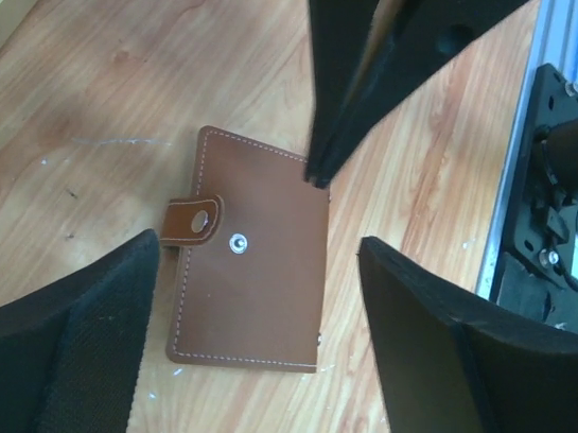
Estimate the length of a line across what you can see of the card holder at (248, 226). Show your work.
True size: about 10.2 cm
Edges: (234, 366), (251, 140)
Size in the image = sqrt((251 - 234)^2 + (366 - 140)^2) = 227 px
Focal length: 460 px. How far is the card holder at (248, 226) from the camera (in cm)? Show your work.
Depth = focal length * true size / size in the image = 460 * 10.2 / 227 = 20.7 cm
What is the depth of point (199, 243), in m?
0.180
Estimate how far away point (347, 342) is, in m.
0.245
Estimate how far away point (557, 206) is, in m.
0.354
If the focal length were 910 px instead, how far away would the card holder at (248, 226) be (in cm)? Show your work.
Depth = focal length * true size / size in the image = 910 * 10.2 / 227 = 40.9 cm
